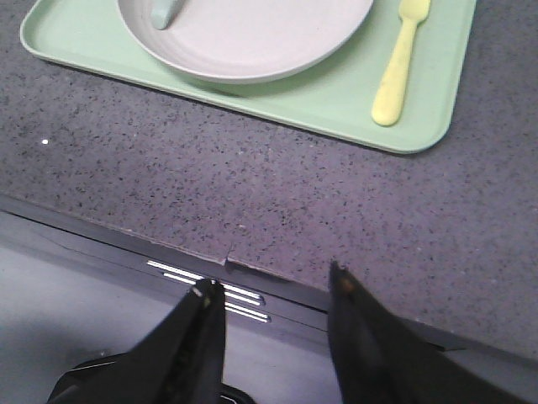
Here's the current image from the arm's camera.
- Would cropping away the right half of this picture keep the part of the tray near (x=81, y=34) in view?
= yes
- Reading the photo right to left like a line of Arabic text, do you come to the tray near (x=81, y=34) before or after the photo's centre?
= after
